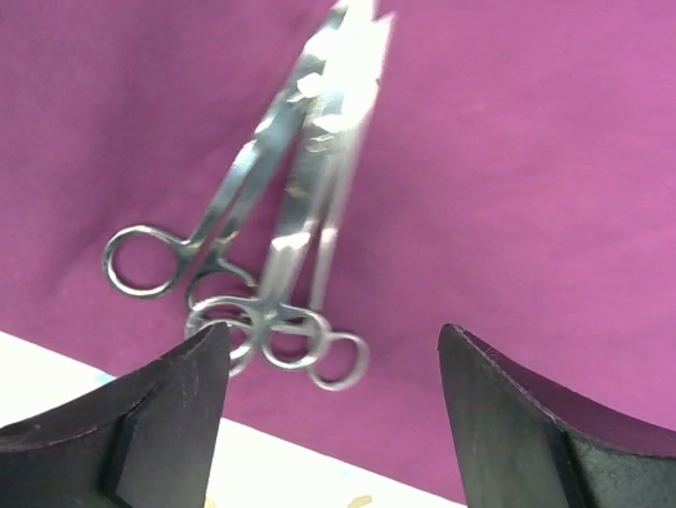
The range from the camera to the spot at pixel [553, 490] is 7cm.
The estimated distance from the spot at pixel [623, 159] to the spot at pixel [168, 392] is 18cm.
The z-distance from the camera to the spot at pixel [322, 174] is 17cm.
The depth of the spot at pixel [262, 231] is 18cm.
